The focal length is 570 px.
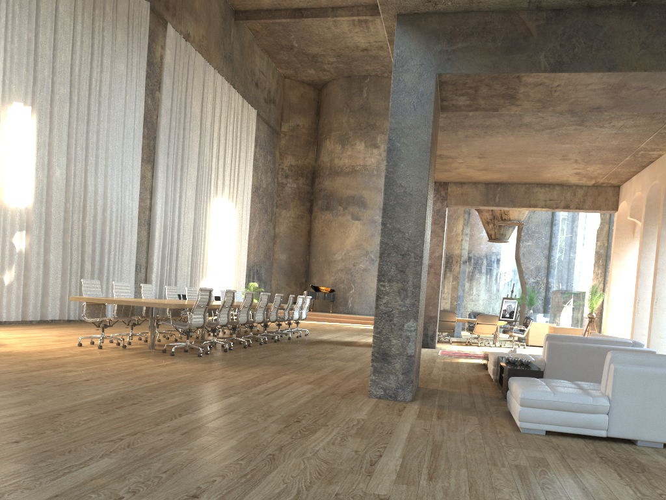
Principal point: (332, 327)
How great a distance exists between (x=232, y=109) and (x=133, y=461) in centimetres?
2069

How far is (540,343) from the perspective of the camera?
17043mm

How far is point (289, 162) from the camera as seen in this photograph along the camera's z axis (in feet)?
92.6

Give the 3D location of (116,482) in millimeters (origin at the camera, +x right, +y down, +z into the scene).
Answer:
(-1071, 765, 2830)

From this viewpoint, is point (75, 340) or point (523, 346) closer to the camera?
point (75, 340)

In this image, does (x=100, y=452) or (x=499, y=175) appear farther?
(x=499, y=175)

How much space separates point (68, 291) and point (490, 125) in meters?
9.95

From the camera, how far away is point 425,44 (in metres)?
5.65

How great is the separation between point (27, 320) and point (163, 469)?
10.9m

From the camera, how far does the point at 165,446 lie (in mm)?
3517

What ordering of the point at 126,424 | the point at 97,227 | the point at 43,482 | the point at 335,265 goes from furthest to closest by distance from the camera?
the point at 335,265 → the point at 97,227 → the point at 126,424 → the point at 43,482

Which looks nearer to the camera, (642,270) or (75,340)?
(75,340)

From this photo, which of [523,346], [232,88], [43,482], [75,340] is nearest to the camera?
[43,482]

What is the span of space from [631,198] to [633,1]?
279 inches

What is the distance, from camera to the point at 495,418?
519cm

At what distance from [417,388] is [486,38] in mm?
3696

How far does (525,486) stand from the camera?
3.24 meters

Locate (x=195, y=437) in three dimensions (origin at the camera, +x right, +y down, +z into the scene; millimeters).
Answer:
(-911, 731, 3785)

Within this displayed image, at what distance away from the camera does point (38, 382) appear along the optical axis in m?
5.41

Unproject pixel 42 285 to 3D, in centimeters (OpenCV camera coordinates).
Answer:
(-635, -91, 1250)

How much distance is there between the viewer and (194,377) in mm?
6366

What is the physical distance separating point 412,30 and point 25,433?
16.3 feet

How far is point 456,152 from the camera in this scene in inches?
415
